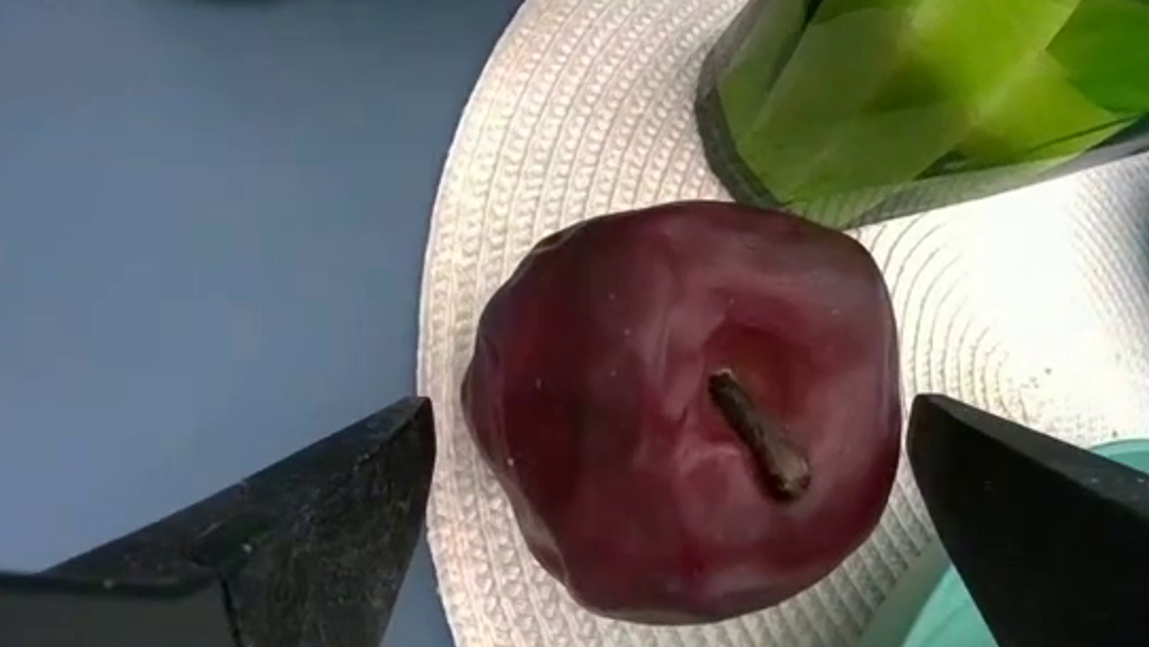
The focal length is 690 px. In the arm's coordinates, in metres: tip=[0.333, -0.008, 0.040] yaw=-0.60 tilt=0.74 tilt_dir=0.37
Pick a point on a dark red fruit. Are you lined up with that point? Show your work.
Dark red fruit: pixel (683, 414)
Going straight down, the gripper lands at: (669, 436)
Offset right in the picture ~ -0.011 m (measured in the arm's xy plane; from this camera angle, the point appears right of the landing spot)
Offset up in the picture ~ 0.001 m
Picture right, in the arm's axes = (cos(yaw), sin(yaw)) = (cos(-0.60), sin(-0.60)) = (0.825, -0.565)
Picture up, in the arm's axes = (-sin(yaw), cos(yaw)) = (0.565, 0.825)
Move = offset right * picture right + offset up * picture up = -0.011 * (0.825, -0.565) + 0.001 * (0.565, 0.825) = (-0.009, 0.007) m
New position = tip + move = (0.333, -0.008) + (-0.009, 0.007) = (0.324, -0.001) m
Distance to move = sqrt((-0.009)**2 + 0.007**2) = 0.011 m
Lined up (within 0.02 m)? 0.011 < 0.02, so yes
